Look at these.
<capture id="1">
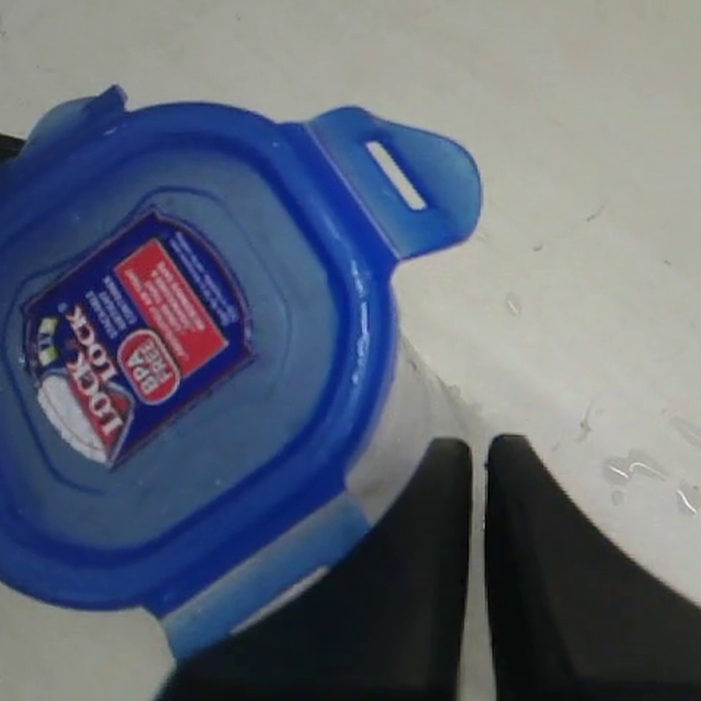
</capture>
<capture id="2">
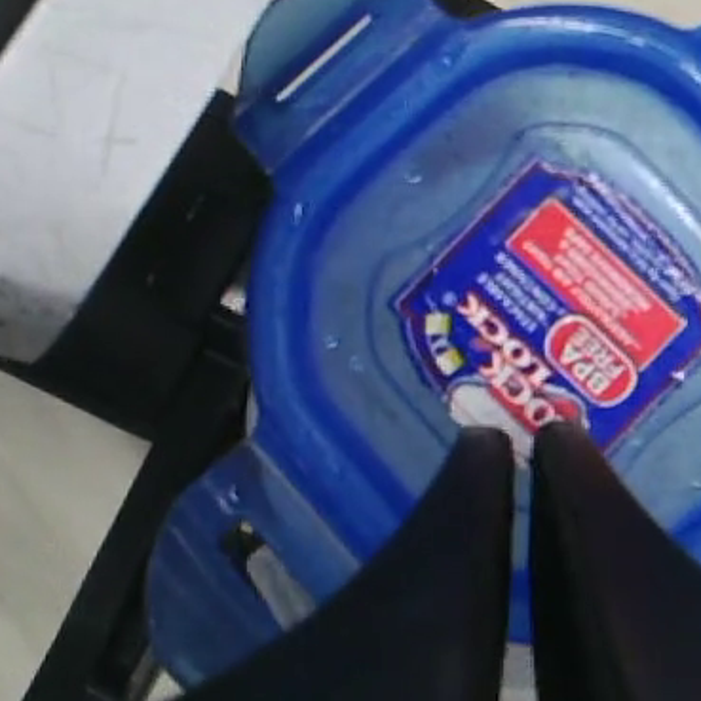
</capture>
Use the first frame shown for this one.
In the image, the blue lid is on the left.
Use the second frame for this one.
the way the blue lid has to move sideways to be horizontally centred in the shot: left.
